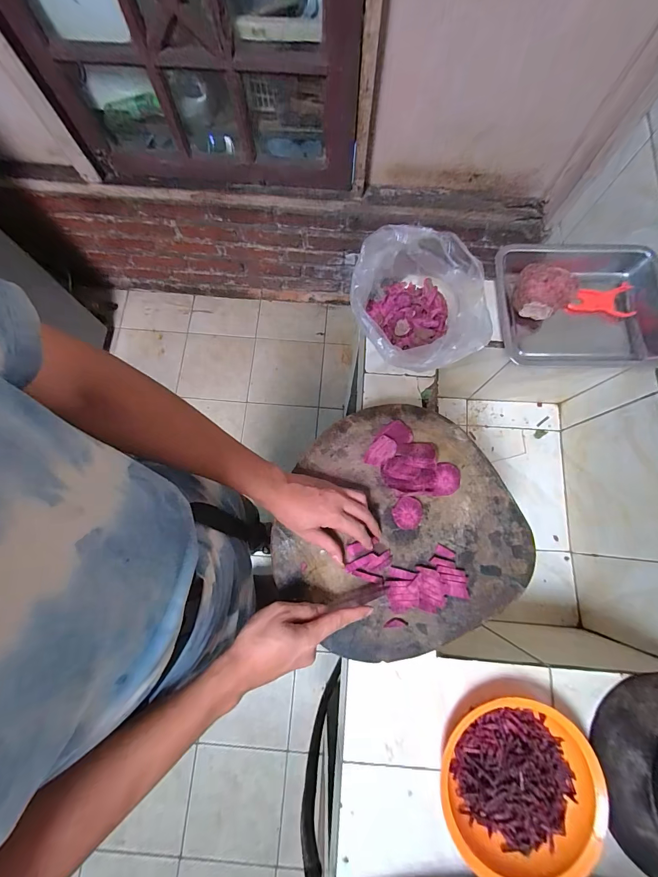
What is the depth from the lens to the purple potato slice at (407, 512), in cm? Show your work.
Edges: (407, 495), (407, 530)
True span across the line of sight ≈ 5.2 cm
Apparent span = 530 - 495 = 35 px
Focal length ≈ 350 px
Depth = focal length × true span / apparent span = 350 × 5.2 / 35 = 52.0 cm
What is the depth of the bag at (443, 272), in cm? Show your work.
Edges: (420, 226), (420, 374)
True span across the line of sight ≈ 24.8 cm
Apparent span = 374 - 226 = 148 px
Depth = focal length × true span / apparent span = 350 × 24.8 / 148 = 58.6 cm
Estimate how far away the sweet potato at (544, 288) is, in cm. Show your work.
Edges: (512, 292), (577, 292)
True span across the line of sight ≈ 11.4 cm
Apparent span = 577 - 512 = 65 px
Depth = focal length × true span / apparent span = 350 × 11.4 / 65 = 61.4 cm
